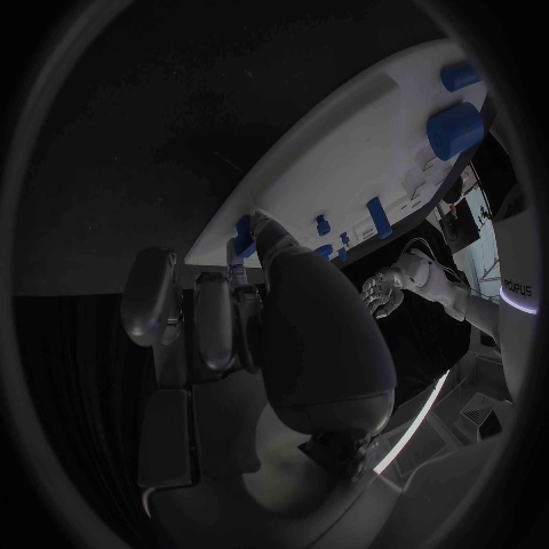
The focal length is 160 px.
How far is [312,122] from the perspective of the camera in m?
0.08

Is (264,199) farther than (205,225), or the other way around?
(205,225)

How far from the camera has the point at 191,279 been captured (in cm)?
22.5

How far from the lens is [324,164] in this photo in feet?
0.30

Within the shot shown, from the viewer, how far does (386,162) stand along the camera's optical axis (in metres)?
0.10

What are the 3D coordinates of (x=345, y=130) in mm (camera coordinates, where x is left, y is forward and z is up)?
(-45, 70, 68)

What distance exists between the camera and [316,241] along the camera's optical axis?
0.823ft

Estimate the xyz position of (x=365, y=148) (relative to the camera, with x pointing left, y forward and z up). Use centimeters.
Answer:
(-6.8, 8.3, 7.2)

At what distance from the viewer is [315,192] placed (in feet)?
0.38

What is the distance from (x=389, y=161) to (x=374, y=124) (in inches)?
2.02

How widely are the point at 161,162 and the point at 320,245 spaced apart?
0.26 m

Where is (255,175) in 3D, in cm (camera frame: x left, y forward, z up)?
(1.1, 10.7, 5.9)

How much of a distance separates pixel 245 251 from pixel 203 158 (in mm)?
66

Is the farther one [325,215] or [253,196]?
[325,215]

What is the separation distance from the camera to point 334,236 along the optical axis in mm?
258

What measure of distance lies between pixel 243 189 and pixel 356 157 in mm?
88

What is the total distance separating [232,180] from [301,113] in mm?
63

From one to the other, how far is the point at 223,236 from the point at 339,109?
132 mm

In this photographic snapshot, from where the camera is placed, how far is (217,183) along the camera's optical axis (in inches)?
4.19

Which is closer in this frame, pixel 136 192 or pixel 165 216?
pixel 136 192

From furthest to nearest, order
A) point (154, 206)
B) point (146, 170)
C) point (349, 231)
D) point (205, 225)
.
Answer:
1. point (349, 231)
2. point (205, 225)
3. point (154, 206)
4. point (146, 170)

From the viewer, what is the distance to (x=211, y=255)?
173 mm

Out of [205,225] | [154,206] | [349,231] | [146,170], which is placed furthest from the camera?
[349,231]
